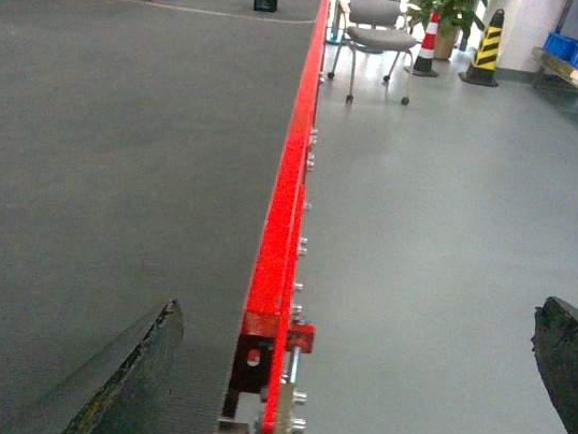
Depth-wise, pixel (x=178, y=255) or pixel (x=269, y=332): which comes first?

Pixel (x=269, y=332)

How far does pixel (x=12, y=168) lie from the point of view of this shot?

0.531 meters

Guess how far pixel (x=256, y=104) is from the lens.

0.778 meters

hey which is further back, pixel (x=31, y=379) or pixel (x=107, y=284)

Pixel (x=107, y=284)

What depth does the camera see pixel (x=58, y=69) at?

0.838 meters

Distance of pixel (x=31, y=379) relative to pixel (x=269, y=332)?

0.172 meters

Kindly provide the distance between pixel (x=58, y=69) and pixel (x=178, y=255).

0.617 meters

